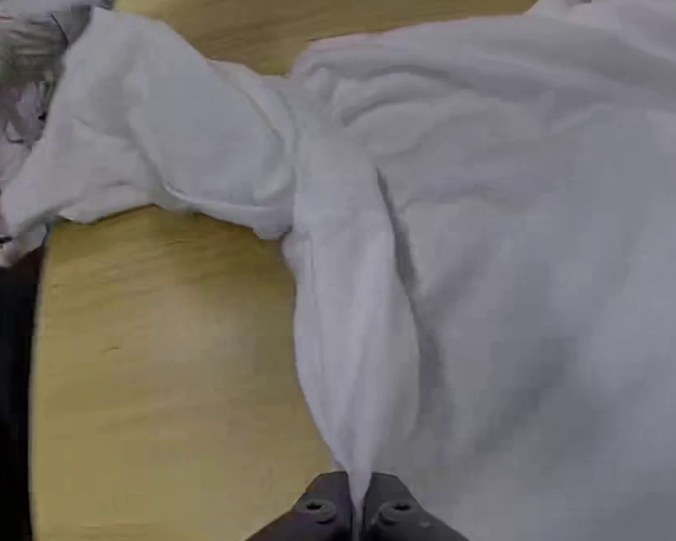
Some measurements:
Given the spot at <586, 238> and the spot at <432, 98>, return the one farther from the camera.
spot at <432, 98>
camera distance: the spot at <582, 277> less than the spot at <667, 142>?
yes
Is the spot at <521, 270> or the spot at <490, 106> the nearer one?
spot at <521, 270>
Where along the depth axis is the spot at <227, 306>, counting from the camera, in metres? Just the number.
0.179
How far apart, point to point, are the spot at <586, 238> and the spot at <227, 306>, in metres? Just the number.
0.144
What's the as-the-crow-flies distance from the spot at <521, 270> to the spot at <667, 142>, in metres? Just the number.
0.117
